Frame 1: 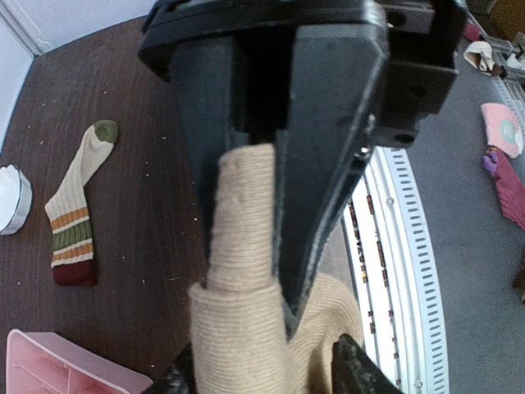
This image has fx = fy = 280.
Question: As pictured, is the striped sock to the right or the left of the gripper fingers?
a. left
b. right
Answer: a

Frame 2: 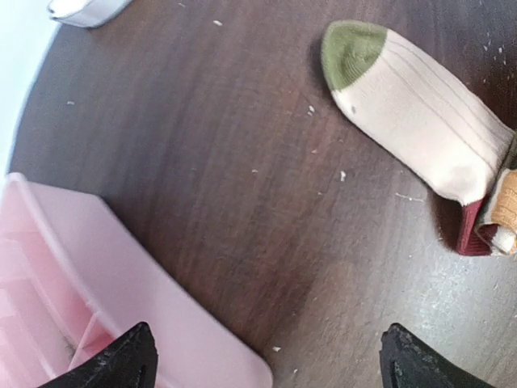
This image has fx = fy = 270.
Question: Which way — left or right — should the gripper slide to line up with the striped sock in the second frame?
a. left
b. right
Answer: b

